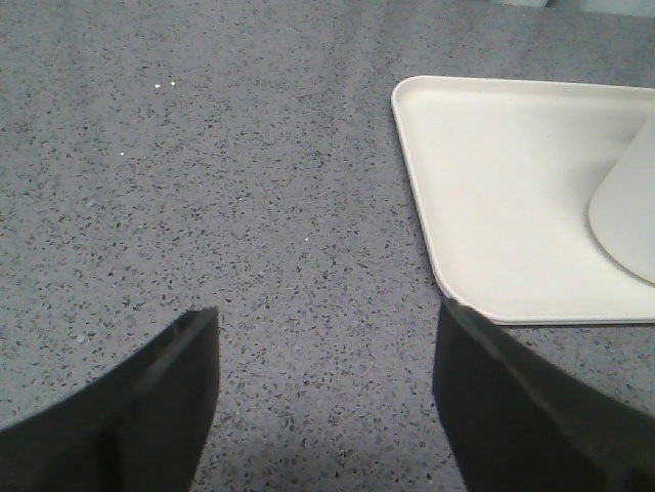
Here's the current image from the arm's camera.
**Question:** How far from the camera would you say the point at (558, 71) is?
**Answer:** The point at (558, 71) sits about 45.6 cm away.

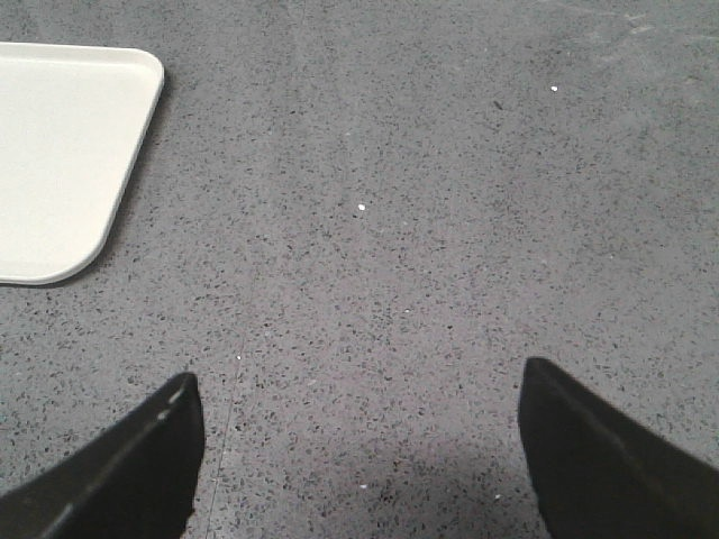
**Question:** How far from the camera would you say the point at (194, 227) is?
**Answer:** The point at (194, 227) sits about 36.4 cm away.

